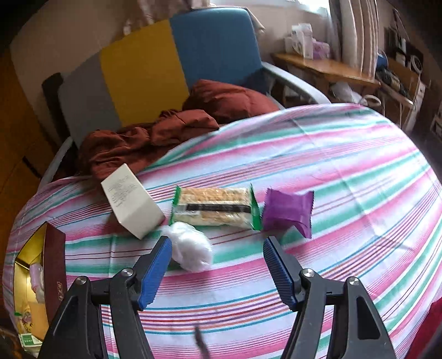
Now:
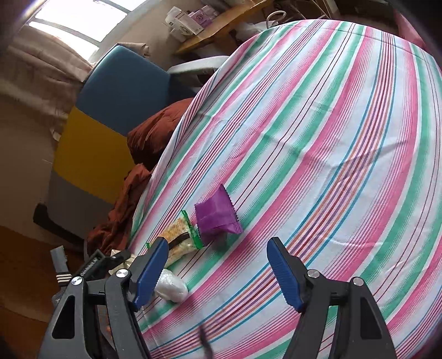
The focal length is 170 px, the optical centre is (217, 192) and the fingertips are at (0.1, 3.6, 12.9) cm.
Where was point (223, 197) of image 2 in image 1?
[309, 201]
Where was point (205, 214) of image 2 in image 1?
[284, 204]
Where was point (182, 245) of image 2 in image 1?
[238, 216]
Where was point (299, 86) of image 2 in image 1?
[375, 169]
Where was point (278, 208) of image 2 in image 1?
[334, 237]
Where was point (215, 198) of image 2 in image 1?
[304, 197]
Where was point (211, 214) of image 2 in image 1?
[296, 208]
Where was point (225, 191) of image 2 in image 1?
[312, 198]
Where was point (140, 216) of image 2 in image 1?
[178, 154]
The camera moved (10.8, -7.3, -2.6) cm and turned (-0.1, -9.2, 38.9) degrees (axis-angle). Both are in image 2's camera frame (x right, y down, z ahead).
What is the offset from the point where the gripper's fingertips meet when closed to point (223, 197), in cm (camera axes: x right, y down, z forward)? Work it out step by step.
Match in image 1: (309, 201)
Lens distortion: too large to triangulate
Depth by eye ≈ 18.3 cm
Right of the camera = (x - centre x) * depth / focal length = (223 - 217) * 18.3 / 170 = 0.6 cm
Down from the camera = (y - centre y) * depth / focal length = (197 - 192) * 18.3 / 170 = 0.5 cm
From the fingertips = (right, down, depth) - fingertips = (0.6, 0.5, 18.3) - (0.1, 3.6, 12.9) = (0.5, -3.1, 5.4) cm
Between the fingers? no
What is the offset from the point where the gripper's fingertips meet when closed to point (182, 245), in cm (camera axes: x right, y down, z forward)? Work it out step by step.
Match in image 1: (238, 216)
Lens distortion: small
Without the rotation = (238, 216) rotated by (0.1, 9.2, -38.9) degrees = (275, 188)
Disparity in x = 275 - 182 = 93 px
Pixels from centre = 275 - 217 = 58 px
Depth = (focal length * move right - pixels from centre * move ahead) / disparity = (170 * 10.8 - 58 * (-2.6)) / 93 = (1836 - (-150.8)) / 93 = 1986.8 / 93 = 21.4 cm
Right of the camera ≈ -4.6 cm
Down from the camera ≈ 7.0 cm
From the fingertips = (right, down, depth) - fingertips = (-4.6, 7.0, 21.4) - (0.1, 3.6, 12.9) = (-4.7, 3.4, 8.5) cm
Between the fingers? no
